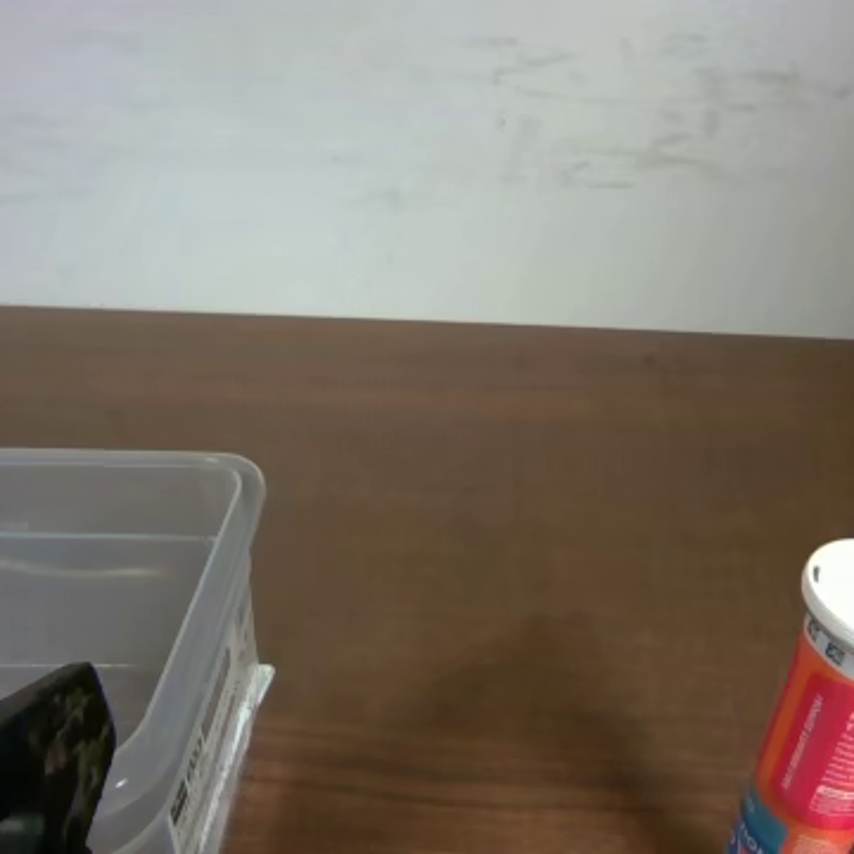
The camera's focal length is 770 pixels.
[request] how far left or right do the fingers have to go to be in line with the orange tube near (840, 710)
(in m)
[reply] right by 0.08 metres
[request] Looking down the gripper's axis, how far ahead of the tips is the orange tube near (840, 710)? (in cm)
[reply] 5 centimetres
